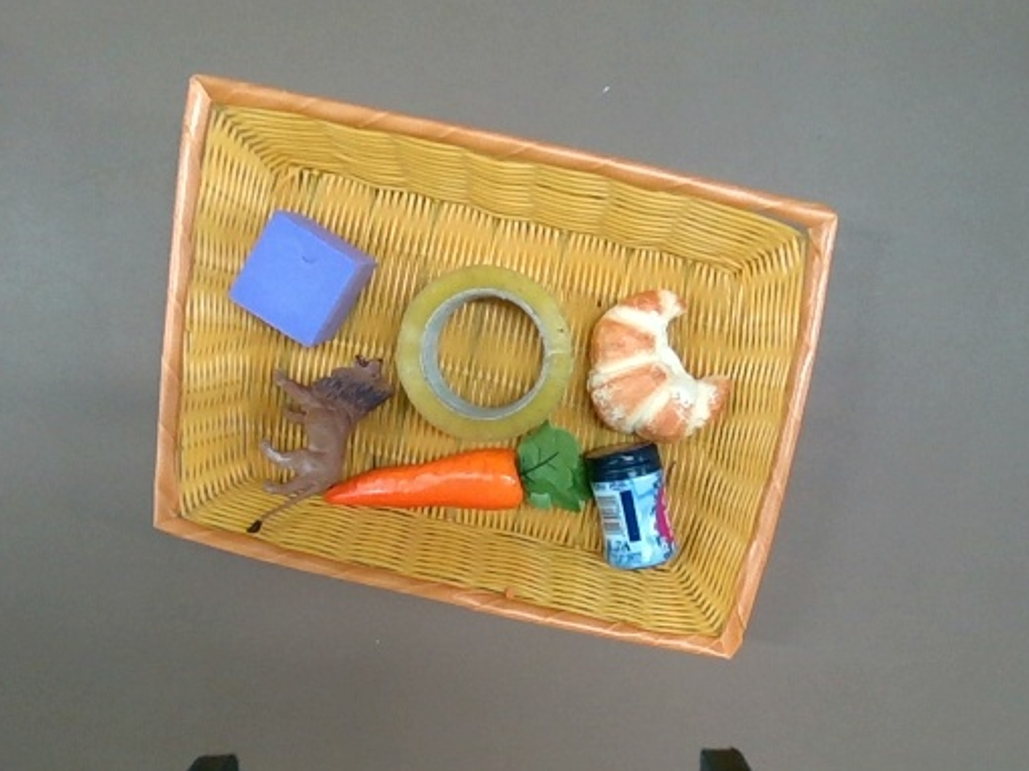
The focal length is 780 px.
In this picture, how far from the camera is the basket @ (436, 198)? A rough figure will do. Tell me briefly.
Roughly 52 centimetres from the viewpoint.

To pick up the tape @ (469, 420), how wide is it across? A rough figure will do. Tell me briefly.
11 centimetres, roughly.

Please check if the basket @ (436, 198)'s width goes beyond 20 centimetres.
Yes

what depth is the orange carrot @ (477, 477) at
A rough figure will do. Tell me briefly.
Maybe 52 centimetres.

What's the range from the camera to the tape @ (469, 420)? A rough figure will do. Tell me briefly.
The depth is 51 centimetres.

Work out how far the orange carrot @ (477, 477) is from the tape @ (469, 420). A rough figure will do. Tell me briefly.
approx 4 centimetres

